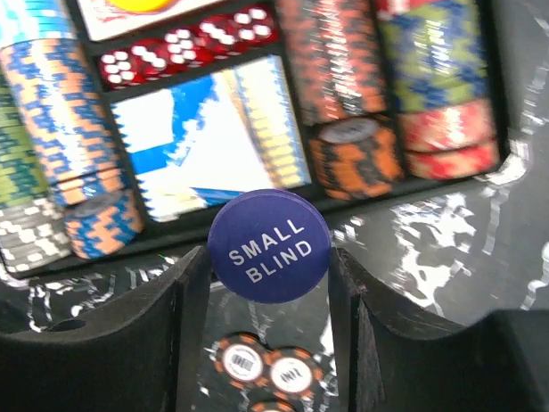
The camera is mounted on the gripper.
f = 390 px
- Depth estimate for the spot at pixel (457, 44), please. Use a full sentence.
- From the lens, the spot at pixel (457, 44) is about 18 centimeters away.
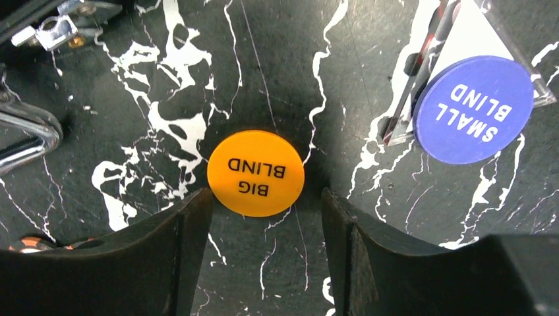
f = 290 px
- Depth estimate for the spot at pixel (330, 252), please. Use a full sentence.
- From the lens, the spot at pixel (330, 252) is about 12 centimeters away.
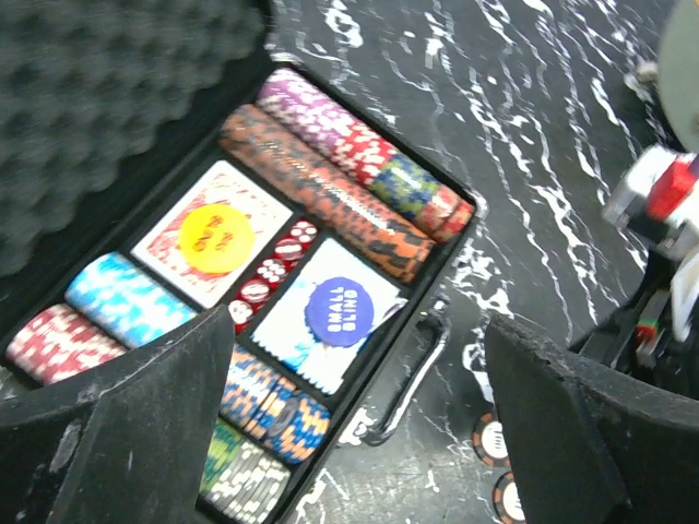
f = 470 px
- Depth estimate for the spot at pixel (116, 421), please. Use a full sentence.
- From the lens, the spot at pixel (116, 421) is about 8 centimeters away.
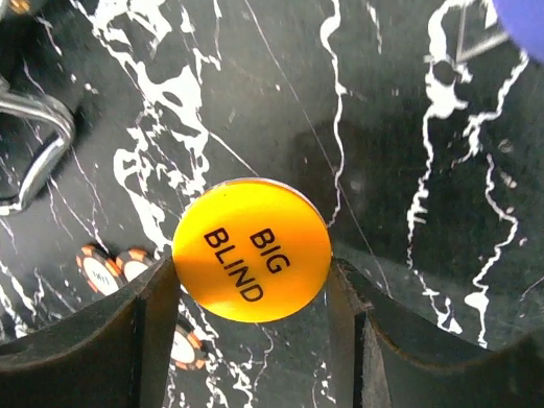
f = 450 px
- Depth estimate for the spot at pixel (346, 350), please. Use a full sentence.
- From the lens, the spot at pixel (346, 350) is about 10 centimeters away.
